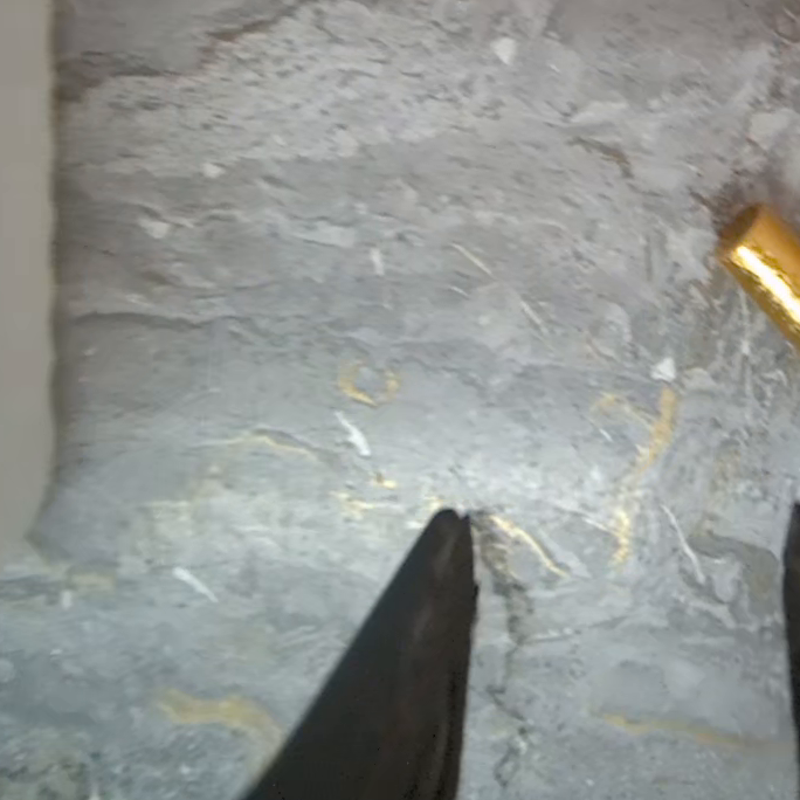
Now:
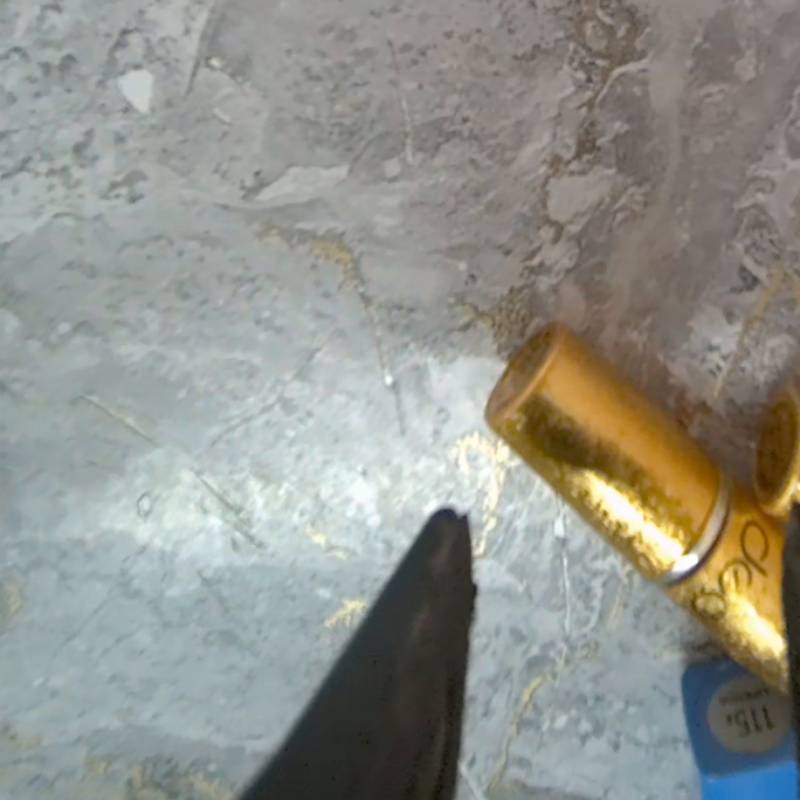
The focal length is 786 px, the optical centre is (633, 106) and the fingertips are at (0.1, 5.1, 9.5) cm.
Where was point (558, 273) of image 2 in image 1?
[753, 175]
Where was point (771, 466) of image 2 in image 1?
out of view
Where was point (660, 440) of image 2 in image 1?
out of view
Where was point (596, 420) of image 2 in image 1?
[782, 262]
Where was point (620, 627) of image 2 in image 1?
[782, 420]
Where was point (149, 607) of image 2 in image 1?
[478, 392]
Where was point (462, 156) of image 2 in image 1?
[698, 97]
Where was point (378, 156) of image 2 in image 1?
[646, 96]
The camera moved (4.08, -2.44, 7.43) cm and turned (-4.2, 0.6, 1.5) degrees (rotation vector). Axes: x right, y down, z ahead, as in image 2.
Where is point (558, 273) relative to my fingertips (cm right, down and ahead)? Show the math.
Same point in image 1: (753, 175)
Lens distortion: small
Without the rotation = (753, 175) rotated by (4.2, -0.6, -1.5) degrees = (745, 114)
Shift in x = 745 - 558 = 187 px
Pixels from centre = 745 - 633 = 112 px
Depth = (focal length * move right - pixels from centre * move ahead) / shift = (786 * 4.08 - 112 * 7.43) / 187 = (3206.88 - 832.16) / 187 = 2374.72 / 187 = 12.7 cm
Right of the camera ~ -1.2 cm
Down from the camera ~ 2.5 cm
From the fingertips = (right, down, depth) - fingertips = (-1.2, 2.5, 12.7) - (0.1, 5.1, 9.5) = (-1.3, -2.6, 3.2) cm
Between the fingers? no
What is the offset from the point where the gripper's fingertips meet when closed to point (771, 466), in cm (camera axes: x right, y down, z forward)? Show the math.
Same point in image 1: out of view, so can't triangulate
Depth by eye ~ 12.3 cm
Right of the camera ~ 2.2 cm
Down from the camera ~ 5.3 cm
From the fingertips = (right, down, depth) - fingertips = (2.2, 5.3, 12.3) - (0.1, 5.1, 9.5) = (2.1, 0.2, 2.8) cm
Between the fingers? no
